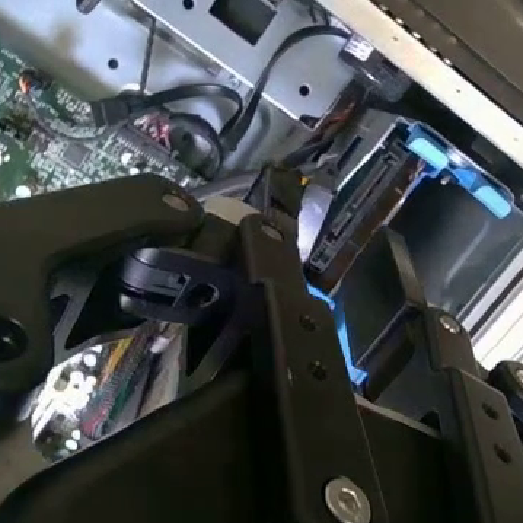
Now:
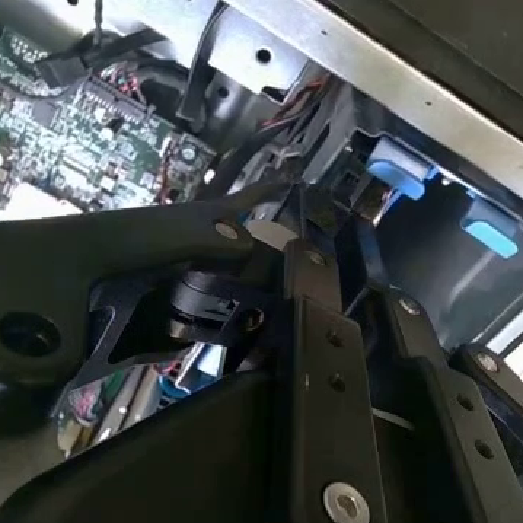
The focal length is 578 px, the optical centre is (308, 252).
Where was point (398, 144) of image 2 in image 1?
[427, 132]
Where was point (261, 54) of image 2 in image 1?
[302, 89]
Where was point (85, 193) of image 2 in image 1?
hidden
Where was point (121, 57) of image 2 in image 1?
[158, 107]
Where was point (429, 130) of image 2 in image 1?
[458, 110]
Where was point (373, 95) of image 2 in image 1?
[424, 84]
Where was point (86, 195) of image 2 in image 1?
hidden
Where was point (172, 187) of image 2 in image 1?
hidden
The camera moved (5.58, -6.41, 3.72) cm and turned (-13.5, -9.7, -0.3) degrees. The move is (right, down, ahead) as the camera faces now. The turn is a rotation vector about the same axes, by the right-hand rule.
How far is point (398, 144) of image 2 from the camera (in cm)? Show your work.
In image 1: (427, 132)
Lens distortion: small
Corrected for the turn = (427, 132) rotated by (13.5, 9.7, 0.3) degrees = (551, -31)
Disparity in y = -31 − 144 = -175 px
Pixels from centre = -31 − 252 = -283 px
Depth = (focal length × move down − pixels from centre × move ahead) ÷ disparity = (578 × (-6.41) − (-283) × 3.72) ÷ (-175) = (-3704.98 − (-1052.76)) ÷ (-175) = -2652.22 ÷ (-175) = 15.2 cm
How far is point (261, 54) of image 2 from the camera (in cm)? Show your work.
In image 1: (302, 89)
Lens distortion: small
Corrected for the turn = (302, 89) rotated by (13.5, 9.7, 0.3) degrees = (407, -75)
Disparity in x = 407 − 261 = 146 px
Pixels from centre = 407 − 308 = 99 px
Depth = (focal length × move right − pixels from centre × move ahead) ÷ disparity = (578 × 5.58 − 99 × 3.72) ÷ 146 = (3225.24 − 368.28) ÷ 146 = 2856.96 ÷ 146 = 19.6 cm
